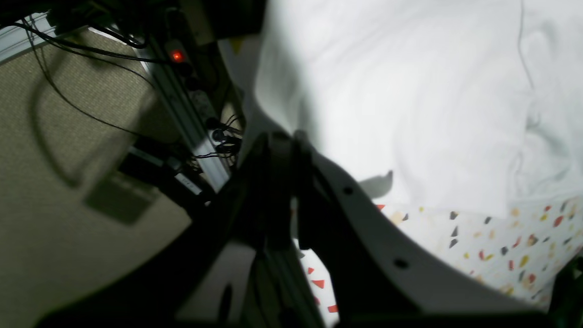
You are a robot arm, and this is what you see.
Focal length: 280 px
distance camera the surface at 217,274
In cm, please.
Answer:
I'd say 6.0 cm.
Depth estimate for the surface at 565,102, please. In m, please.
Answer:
Looks like 0.207 m.
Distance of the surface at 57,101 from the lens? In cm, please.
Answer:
The surface at 57,101 sits about 73.3 cm away.
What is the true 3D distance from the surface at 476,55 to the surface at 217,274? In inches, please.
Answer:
About 7.1 in.
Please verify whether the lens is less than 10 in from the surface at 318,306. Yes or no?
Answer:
yes
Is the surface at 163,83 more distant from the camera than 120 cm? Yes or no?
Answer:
no
